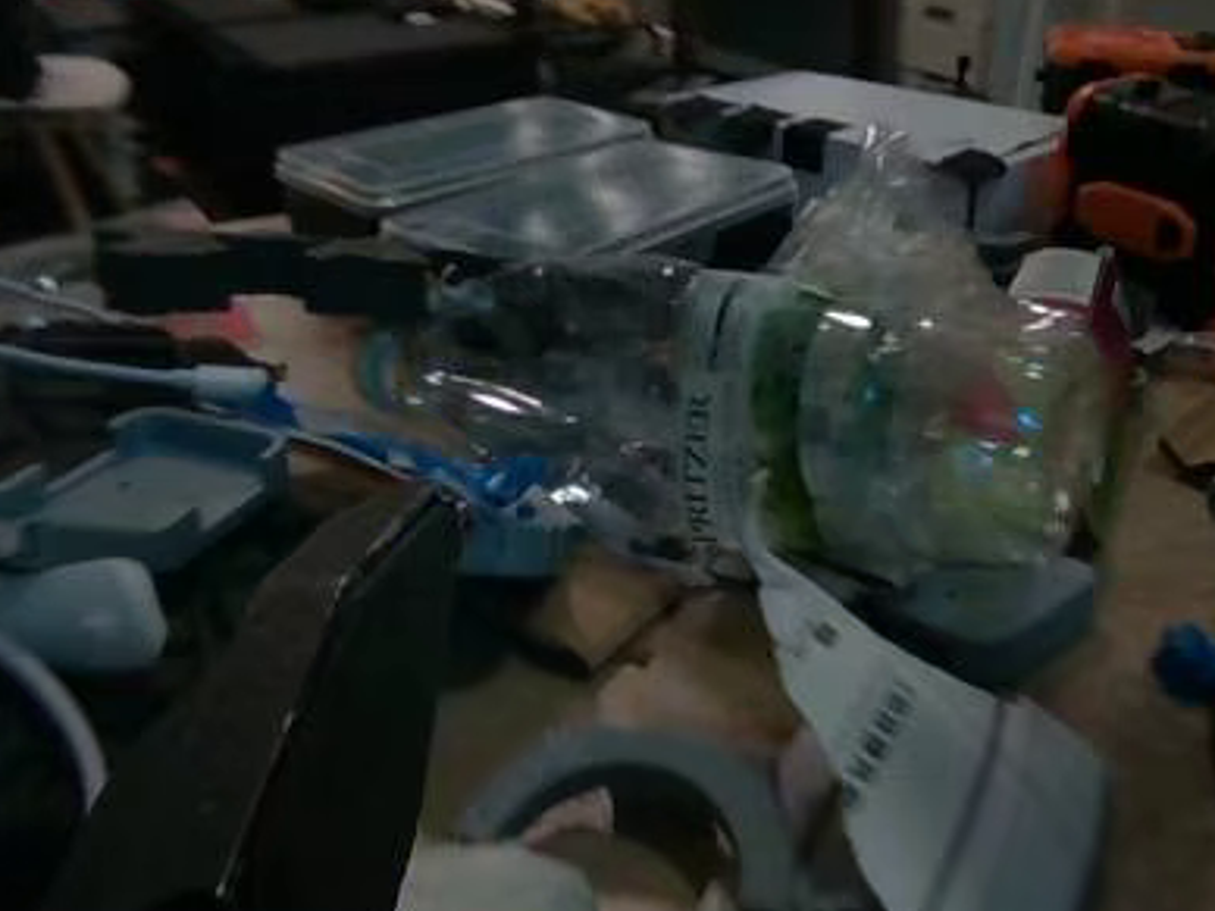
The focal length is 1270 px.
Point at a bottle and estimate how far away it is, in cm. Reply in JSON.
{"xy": [690, 396], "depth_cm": 31.5}
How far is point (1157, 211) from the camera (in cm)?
47.9
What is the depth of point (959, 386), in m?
0.300
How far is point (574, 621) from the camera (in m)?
0.300
